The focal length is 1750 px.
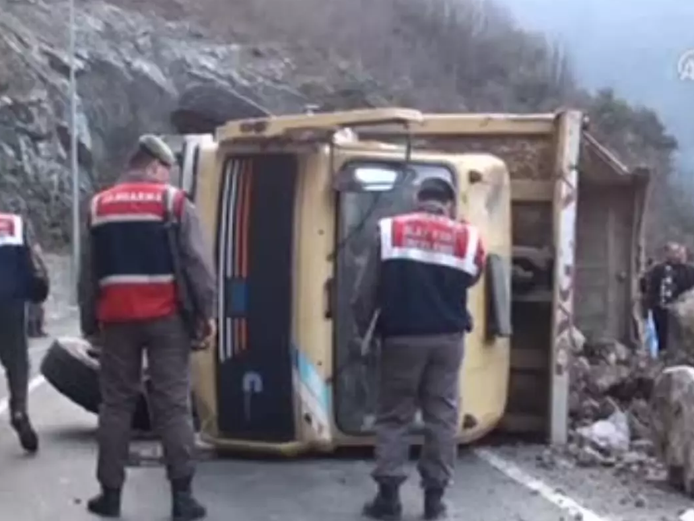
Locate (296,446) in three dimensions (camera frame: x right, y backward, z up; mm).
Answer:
(-277, -9657, -1027)

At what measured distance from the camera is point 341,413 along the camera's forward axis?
9662mm

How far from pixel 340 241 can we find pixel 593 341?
293 cm

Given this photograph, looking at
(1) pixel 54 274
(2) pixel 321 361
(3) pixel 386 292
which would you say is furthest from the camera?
(1) pixel 54 274

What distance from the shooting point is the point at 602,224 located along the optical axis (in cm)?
1168

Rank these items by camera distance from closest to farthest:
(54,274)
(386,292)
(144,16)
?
1. (386,292)
2. (54,274)
3. (144,16)

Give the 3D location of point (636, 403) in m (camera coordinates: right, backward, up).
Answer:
(1.90, -11.47, -0.94)

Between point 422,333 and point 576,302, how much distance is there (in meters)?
4.01

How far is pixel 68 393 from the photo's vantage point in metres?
11.2

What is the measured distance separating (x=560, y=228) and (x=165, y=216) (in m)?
3.38

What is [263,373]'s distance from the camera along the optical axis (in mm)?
9648

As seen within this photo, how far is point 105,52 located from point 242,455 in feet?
147

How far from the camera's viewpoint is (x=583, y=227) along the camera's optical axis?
11.7 m

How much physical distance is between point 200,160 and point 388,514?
275cm

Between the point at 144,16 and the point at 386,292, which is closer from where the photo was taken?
the point at 386,292

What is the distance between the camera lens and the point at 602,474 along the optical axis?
9737mm

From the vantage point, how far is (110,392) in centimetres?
779

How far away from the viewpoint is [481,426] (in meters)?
10.0

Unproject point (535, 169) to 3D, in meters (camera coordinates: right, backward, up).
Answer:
(1.15, -10.68, 0.56)

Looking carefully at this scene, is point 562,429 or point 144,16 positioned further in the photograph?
point 144,16

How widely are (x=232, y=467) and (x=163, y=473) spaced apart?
22.1 inches

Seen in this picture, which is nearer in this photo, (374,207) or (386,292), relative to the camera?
(386,292)

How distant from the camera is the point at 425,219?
26.3 feet
